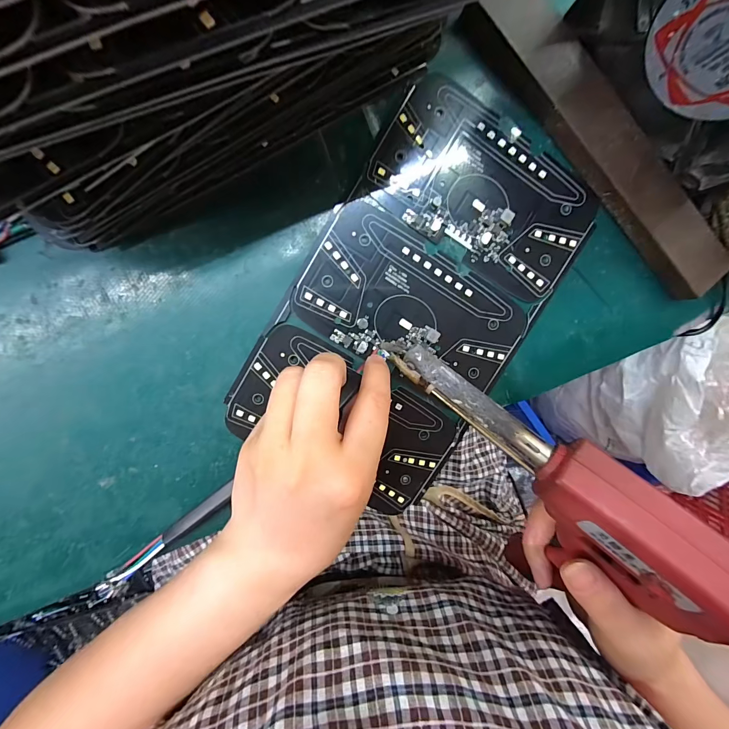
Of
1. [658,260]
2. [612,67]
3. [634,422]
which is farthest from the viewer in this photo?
[634,422]

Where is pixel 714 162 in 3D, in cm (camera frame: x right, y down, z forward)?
(18.2, -10.5, 17.8)

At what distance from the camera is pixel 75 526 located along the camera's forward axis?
0.207m

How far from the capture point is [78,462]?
0.203 m

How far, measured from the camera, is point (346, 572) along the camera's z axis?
0.283 m

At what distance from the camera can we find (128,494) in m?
0.206

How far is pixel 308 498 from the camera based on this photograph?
141 mm

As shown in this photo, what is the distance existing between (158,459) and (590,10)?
328mm

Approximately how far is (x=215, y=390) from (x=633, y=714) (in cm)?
26.5

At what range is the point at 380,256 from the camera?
7.77 inches

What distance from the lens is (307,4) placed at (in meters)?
0.098

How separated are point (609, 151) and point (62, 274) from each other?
0.307 meters

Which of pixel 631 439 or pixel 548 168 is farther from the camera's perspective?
pixel 631 439

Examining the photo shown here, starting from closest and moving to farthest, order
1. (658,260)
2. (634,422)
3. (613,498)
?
(613,498)
(658,260)
(634,422)

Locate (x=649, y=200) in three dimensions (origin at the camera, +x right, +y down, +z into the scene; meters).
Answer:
(0.161, -0.093, 0.193)

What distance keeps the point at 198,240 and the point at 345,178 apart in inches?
3.49

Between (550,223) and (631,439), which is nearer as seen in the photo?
(550,223)

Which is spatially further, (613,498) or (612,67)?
(612,67)

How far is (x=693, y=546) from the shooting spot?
0.128 meters

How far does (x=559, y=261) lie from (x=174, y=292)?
8.95 inches

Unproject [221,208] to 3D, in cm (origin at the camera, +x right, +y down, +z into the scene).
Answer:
(-7.8, -8.5, 18.7)

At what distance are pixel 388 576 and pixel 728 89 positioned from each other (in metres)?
0.349

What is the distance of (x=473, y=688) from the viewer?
157 mm
